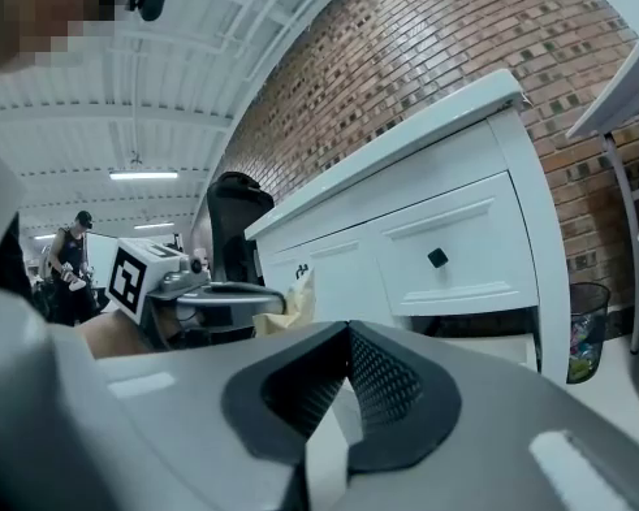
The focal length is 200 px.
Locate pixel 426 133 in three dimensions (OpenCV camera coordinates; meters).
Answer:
(0.169, -0.195, 0.249)

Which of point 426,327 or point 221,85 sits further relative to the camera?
point 221,85

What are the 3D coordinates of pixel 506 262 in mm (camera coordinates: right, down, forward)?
(287, 20, 227)

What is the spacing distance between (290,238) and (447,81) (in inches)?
35.04

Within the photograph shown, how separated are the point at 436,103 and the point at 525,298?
348 millimetres

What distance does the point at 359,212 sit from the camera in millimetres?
435

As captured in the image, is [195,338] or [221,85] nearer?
[195,338]

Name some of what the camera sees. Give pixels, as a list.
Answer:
- small bin (588,325)

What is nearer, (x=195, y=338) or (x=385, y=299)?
(x=195, y=338)

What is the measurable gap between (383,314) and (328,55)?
1517 millimetres

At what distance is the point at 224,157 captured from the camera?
2743 millimetres

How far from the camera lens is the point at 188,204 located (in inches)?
172.16

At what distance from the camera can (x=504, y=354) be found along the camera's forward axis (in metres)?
0.263

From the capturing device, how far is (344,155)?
0.993 m

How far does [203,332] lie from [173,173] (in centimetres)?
426.3

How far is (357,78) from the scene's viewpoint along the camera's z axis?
80.2 centimetres

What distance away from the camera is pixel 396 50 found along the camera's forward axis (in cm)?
59.6

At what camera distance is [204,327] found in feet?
0.603
